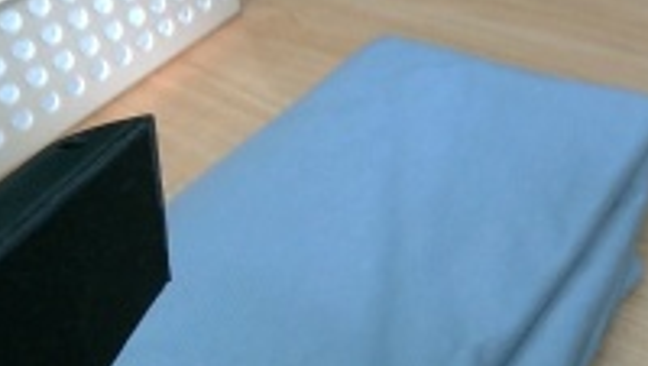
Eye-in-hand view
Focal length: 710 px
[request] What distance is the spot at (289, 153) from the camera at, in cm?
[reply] 29 cm
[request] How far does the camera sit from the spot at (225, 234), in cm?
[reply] 27 cm
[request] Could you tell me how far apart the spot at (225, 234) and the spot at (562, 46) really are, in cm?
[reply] 21 cm
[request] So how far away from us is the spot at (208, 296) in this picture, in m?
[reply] 0.25 m
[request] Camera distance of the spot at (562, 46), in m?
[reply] 0.36 m
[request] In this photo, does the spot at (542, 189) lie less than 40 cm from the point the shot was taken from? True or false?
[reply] true
